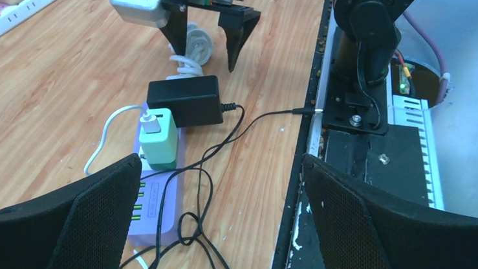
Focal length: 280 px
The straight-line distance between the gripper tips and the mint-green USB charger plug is 10.3 cm.
